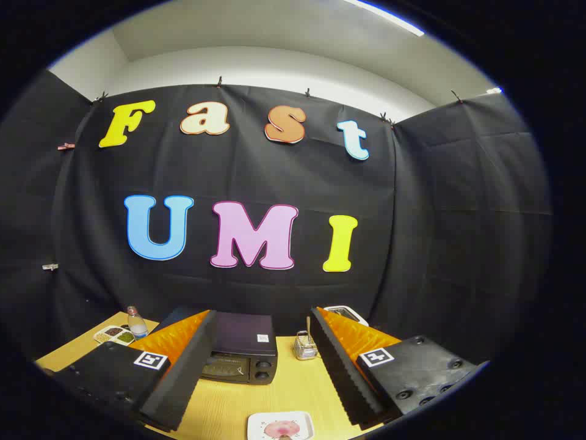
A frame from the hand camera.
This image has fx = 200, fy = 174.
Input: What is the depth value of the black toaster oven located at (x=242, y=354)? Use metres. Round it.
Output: 0.35 m, roughly.
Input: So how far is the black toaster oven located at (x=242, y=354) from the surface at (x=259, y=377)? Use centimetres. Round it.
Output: Just about 11 cm.
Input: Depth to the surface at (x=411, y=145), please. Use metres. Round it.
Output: Around 1.02 m.
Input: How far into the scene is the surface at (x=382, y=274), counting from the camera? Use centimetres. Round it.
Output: Roughly 101 cm from the viewpoint.
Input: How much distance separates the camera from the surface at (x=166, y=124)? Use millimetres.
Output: Somewhere near 700 mm.
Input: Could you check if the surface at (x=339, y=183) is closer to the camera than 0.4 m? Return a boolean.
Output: False
